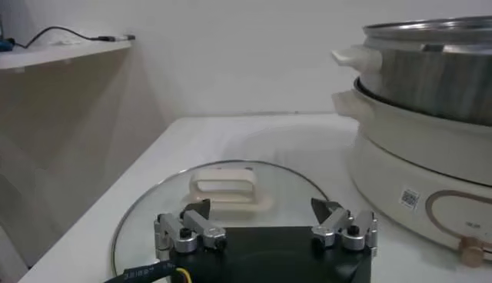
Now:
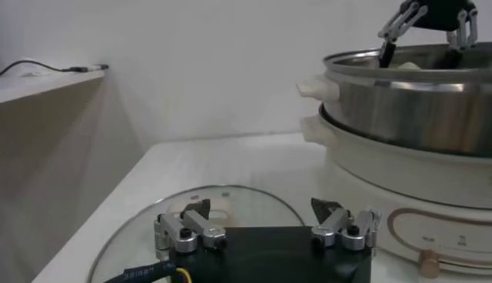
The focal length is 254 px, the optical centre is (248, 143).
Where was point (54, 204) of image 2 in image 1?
[81, 172]
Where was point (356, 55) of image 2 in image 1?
[401, 27]
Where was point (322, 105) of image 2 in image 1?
[358, 79]
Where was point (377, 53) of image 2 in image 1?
[424, 25]
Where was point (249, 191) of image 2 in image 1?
[272, 167]
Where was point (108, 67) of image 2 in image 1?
[134, 38]
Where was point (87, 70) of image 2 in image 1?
[114, 40]
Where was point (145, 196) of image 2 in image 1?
[168, 166]
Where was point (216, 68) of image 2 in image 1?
[243, 42]
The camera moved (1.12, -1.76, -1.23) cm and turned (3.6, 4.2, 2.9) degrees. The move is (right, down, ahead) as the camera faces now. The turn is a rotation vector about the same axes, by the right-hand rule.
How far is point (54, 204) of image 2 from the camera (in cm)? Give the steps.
In image 1: (81, 172)
Lens distortion: small
Without the rotation = (81, 172) rotated by (-3.6, -4.2, -2.9) degrees = (53, 200)
Disparity in y = 200 - 204 = -4 px, too small to triangulate
Estimated depth: about 81.1 cm
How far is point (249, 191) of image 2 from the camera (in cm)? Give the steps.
In image 1: (272, 167)
Lens distortion: small
Without the rotation = (272, 167) rotated by (-3.6, -4.2, -2.9) degrees = (255, 182)
Disparity in y = 182 - 191 = -9 px, too small to triangulate
Estimated depth: about 44.9 cm
